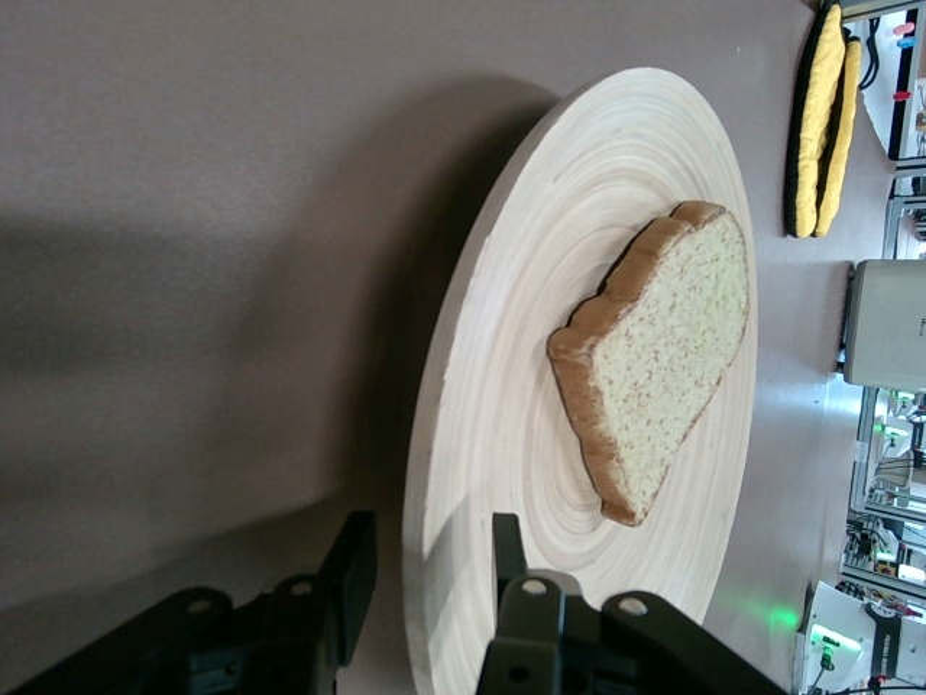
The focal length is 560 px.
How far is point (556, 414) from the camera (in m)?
0.236
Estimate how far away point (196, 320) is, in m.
0.131
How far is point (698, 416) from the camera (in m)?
0.303
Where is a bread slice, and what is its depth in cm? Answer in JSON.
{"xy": [644, 351], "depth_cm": 24.6}
